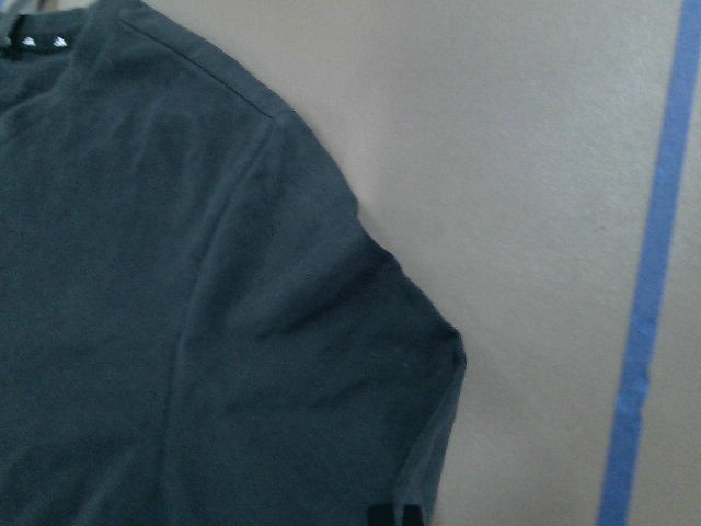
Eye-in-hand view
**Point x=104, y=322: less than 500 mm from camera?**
yes

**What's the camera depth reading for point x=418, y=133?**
around 238 mm

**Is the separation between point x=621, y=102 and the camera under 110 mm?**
no

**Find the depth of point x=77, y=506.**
around 223 mm

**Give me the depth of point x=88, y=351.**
around 234 mm

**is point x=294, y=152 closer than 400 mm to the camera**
yes

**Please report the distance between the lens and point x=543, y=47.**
around 234 mm

